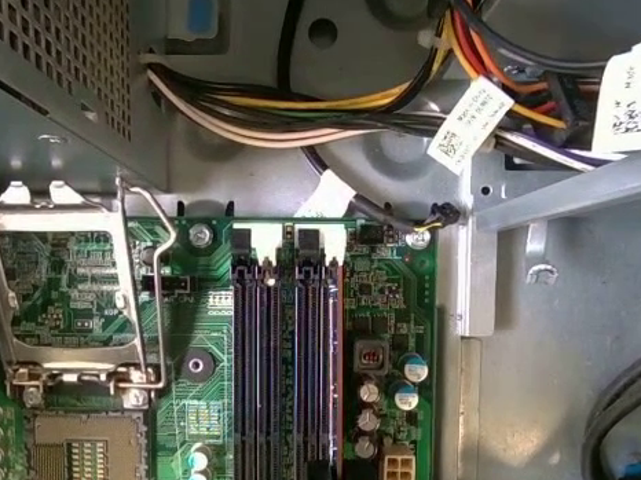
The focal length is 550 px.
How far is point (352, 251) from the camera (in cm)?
18.0
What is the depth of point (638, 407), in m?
0.200
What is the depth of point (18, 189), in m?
0.152
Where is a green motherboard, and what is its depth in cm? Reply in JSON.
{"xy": [61, 337], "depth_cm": 18.4}
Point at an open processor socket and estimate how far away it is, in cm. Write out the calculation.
Location: (80, 466)
Opposite edges: (30, 471), (145, 471)
Apparent span = 145 − 30 = 115 px
True span ≈ 4.0 cm
Distance from the camera = focal length × true span / apparent span = 550 × 4.0 / 115 = 19.1 cm
